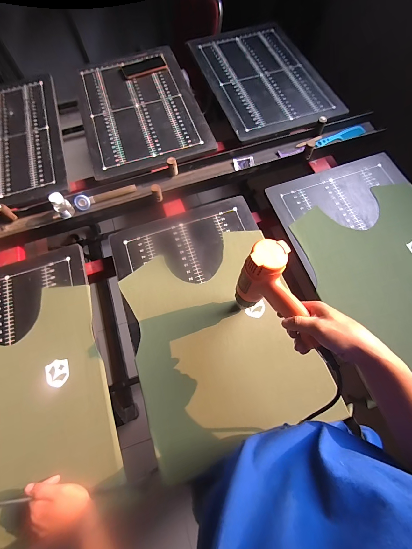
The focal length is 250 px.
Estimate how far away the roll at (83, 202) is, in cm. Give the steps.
Endpoints: (73, 202), (91, 202)
Actual size ≈ 4.9 cm
Size in the image = 91 - 73 = 18 px
Distance = focal length · actual size / size in the image = 250 · 4.9 / 18 = 68.1 cm
